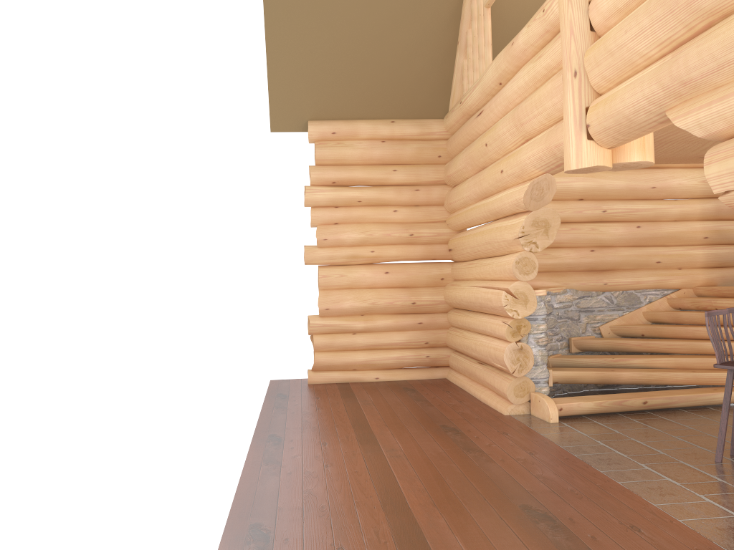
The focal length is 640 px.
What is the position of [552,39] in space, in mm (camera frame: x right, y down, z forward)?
(1907, -2424, 6543)

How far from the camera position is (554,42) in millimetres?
6148

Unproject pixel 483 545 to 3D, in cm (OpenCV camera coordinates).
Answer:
(73, 169, 398)

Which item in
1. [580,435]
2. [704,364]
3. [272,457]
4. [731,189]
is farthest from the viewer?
[704,364]

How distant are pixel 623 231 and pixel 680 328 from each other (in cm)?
155

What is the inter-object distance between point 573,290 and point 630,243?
1.08 m

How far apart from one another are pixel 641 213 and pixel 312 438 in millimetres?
5755

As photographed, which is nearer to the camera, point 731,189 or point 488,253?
point 731,189

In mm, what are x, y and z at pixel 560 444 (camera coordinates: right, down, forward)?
(1922, 1680, 6300)

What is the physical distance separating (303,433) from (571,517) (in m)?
3.43

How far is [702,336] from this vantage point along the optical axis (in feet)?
27.8

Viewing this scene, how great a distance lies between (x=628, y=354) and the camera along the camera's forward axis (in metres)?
9.22

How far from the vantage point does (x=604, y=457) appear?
5809mm

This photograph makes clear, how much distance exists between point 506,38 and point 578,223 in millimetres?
3238

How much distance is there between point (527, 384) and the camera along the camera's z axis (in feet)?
25.3

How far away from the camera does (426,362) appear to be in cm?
1070

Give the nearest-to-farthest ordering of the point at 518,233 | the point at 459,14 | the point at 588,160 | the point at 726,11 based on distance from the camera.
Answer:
the point at 726,11 < the point at 588,160 < the point at 518,233 < the point at 459,14

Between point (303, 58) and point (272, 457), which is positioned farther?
point (303, 58)

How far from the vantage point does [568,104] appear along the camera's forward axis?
18.2 ft

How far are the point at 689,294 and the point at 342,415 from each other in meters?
5.41

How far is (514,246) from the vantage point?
7.73 meters

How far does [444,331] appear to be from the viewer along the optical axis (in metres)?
10.8

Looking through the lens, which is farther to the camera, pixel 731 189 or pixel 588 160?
pixel 588 160
